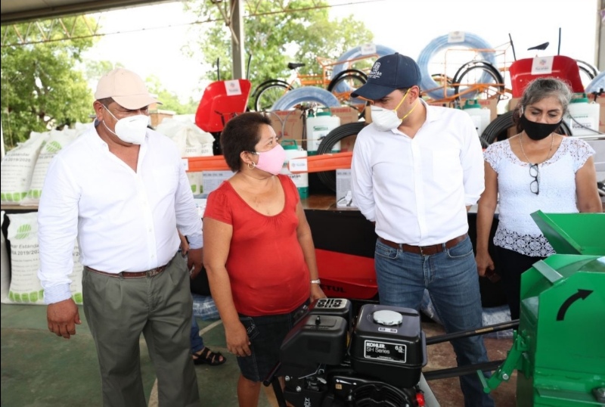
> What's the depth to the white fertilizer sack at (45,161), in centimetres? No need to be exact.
Approximately 387 cm.
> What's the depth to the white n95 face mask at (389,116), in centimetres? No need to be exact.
Approximately 199 cm.
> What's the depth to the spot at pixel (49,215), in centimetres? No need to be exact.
Approximately 193 cm.
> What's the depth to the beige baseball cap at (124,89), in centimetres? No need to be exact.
Approximately 198 cm.
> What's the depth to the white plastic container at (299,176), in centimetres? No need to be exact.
Approximately 333 cm.
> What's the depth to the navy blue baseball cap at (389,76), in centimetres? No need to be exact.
Approximately 199 cm.
